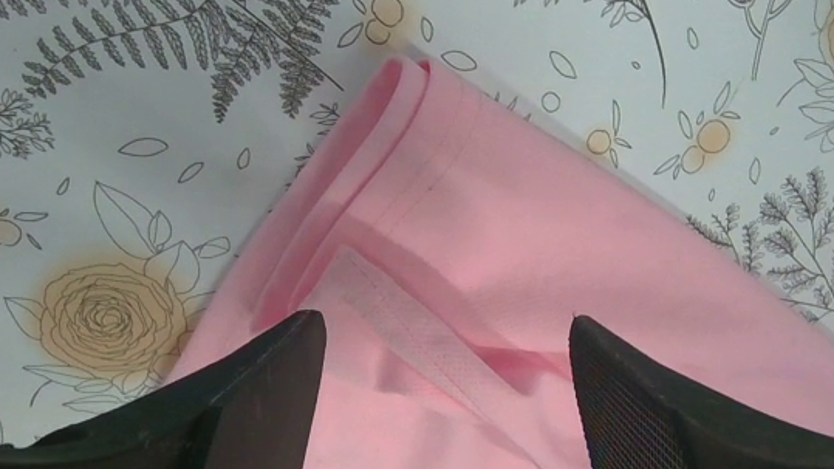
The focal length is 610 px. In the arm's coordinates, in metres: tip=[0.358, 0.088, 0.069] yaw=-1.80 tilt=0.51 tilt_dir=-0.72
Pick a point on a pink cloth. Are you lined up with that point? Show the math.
Pink cloth: at (447, 234)
Where the gripper would land: (406, 253)
Offset right in the image: about 0.013 m
Offset up in the image: about 0.006 m
Image right, in the arm's axes = (cos(yaw), sin(yaw)) = (cos(-1.80), sin(-1.80)) = (-0.227, -0.974)
Image up, in the arm's axes = (-sin(yaw), cos(yaw)) = (0.974, -0.227)
Move = offset right * image right + offset up * image up = 0.013 * (-0.227, -0.974) + 0.006 * (0.974, -0.227) = (0.003, -0.014) m
Goal = tip + move = (0.358, 0.088) + (0.003, -0.014) = (0.361, 0.074) m
Length of the move = sqrt(0.003^2 + (-0.014)^2) = 0.014 m
Lined up (within 0.02 m)? 0.014 < 0.02, so yes
